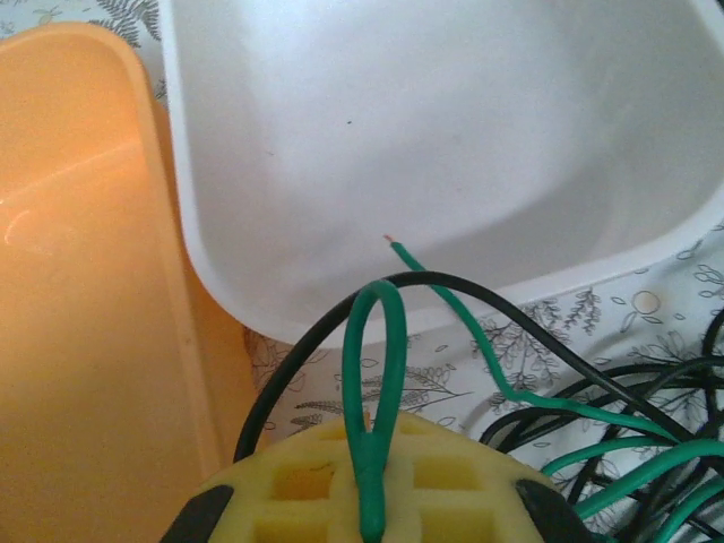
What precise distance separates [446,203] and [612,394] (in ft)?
0.308

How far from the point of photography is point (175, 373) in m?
0.186

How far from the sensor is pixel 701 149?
12.1cm

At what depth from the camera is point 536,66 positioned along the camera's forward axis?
0.195 m

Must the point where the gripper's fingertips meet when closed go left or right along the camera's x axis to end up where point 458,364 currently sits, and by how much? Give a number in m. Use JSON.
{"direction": "right", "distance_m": 0.034}

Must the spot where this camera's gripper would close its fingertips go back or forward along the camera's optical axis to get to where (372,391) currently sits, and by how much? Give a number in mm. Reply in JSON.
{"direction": "forward", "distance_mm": 78}

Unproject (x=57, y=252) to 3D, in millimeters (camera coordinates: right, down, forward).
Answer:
(-153, -10, 216)

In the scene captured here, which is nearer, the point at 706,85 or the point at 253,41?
the point at 706,85

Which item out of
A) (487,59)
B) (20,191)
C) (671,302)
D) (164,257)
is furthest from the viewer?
(20,191)

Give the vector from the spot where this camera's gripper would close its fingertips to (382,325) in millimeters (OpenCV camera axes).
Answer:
(3, -21, 21)

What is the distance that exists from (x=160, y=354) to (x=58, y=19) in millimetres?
232

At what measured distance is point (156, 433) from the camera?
0.181m

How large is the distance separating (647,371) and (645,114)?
0.093 m

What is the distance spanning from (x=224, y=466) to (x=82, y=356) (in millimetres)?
125

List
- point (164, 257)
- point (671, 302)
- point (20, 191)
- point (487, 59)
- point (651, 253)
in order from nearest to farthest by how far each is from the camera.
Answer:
point (651, 253)
point (164, 257)
point (671, 302)
point (487, 59)
point (20, 191)

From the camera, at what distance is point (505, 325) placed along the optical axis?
0.170 metres

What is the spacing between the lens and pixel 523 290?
0.361 feet

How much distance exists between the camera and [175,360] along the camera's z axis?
0.617 feet

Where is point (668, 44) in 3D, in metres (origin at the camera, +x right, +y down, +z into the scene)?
(0.094, -0.070, 0.135)

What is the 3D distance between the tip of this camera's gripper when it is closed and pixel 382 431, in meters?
0.033

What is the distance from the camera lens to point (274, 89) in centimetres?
21.9

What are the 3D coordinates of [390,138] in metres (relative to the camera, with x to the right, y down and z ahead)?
(0.011, -0.061, 0.199)

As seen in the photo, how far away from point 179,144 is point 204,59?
5.4cm

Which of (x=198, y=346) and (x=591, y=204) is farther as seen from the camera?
(x=591, y=204)

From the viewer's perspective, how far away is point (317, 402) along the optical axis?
17.5 cm

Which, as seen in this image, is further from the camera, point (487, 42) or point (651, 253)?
point (487, 42)
